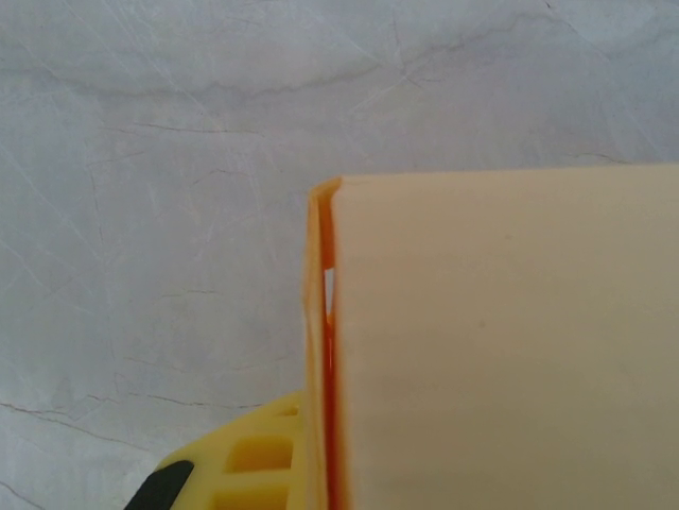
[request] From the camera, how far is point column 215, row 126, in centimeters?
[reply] That's 14.5 centimeters.
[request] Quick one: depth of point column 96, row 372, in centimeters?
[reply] Estimated at 12.7 centimeters.
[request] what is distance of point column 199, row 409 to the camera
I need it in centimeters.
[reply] It's 12.8 centimeters away.
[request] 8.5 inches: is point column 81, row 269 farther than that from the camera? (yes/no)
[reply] no
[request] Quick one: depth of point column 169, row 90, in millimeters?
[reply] Point column 169, row 90 sits about 146 millimeters away.
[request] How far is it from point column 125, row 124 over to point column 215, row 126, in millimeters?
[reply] Approximately 31 millimeters.
